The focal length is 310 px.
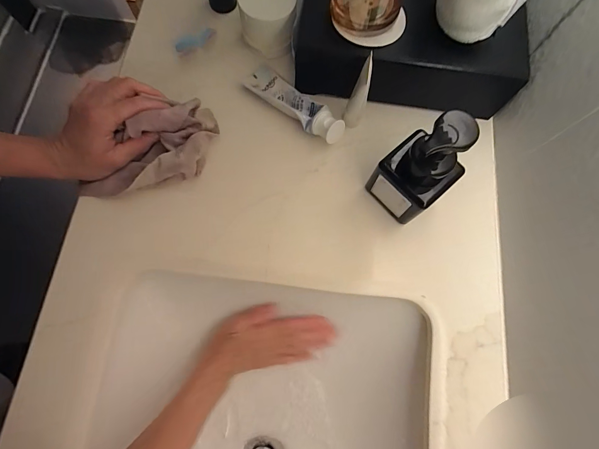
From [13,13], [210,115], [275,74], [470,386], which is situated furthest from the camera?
[13,13]

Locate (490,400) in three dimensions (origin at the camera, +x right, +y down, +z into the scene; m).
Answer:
(0.194, 0.179, 0.313)

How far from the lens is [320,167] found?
37.5 centimetres

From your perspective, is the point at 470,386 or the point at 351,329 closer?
the point at 470,386

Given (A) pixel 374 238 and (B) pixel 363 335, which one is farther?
(B) pixel 363 335

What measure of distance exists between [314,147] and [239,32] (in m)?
0.214

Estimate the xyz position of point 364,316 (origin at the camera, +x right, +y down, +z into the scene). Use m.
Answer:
(0.084, 0.119, 0.398)

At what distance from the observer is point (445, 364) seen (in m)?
0.324

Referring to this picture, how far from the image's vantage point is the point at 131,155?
13.52 inches

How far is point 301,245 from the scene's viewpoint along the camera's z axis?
0.358 meters

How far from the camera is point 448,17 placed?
323 mm

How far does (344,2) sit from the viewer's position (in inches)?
13.34

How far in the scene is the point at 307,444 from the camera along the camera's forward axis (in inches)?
16.79

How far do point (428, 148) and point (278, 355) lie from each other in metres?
0.320

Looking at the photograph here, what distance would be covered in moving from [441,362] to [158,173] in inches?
14.42

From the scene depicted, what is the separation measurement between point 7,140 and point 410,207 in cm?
40.6

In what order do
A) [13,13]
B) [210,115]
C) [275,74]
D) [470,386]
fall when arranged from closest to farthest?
[470,386] → [210,115] → [275,74] → [13,13]

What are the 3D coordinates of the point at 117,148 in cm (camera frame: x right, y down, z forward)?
(-19.8, -8.3, 33.5)

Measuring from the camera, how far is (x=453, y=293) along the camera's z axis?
0.344 m

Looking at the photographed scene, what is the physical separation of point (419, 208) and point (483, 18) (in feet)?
0.656

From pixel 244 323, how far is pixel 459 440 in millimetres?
262

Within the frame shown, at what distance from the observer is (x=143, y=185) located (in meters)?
0.346

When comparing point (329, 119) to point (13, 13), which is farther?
point (13, 13)
